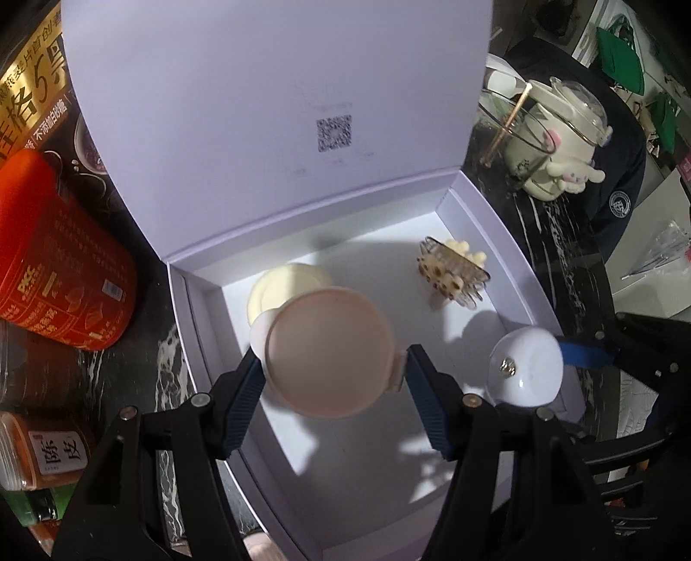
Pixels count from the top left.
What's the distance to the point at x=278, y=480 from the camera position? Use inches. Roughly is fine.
I'd say 5 in.

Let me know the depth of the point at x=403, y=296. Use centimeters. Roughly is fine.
Looks like 20 cm.

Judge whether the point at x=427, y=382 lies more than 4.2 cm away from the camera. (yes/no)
yes

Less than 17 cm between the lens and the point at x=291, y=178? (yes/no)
yes

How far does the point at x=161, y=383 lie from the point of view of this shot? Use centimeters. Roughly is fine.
15 cm or so.

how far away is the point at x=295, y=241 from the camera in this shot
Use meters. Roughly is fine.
0.18 m or so.

